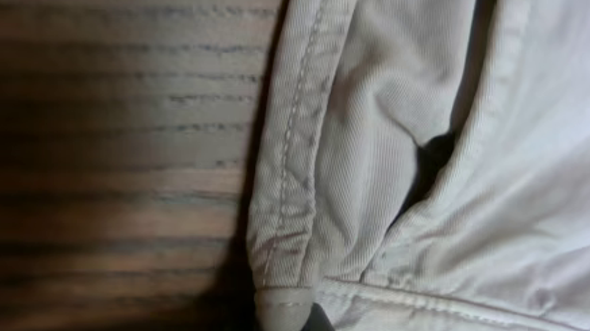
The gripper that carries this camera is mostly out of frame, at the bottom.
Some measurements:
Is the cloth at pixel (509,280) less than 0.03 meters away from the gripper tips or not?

No

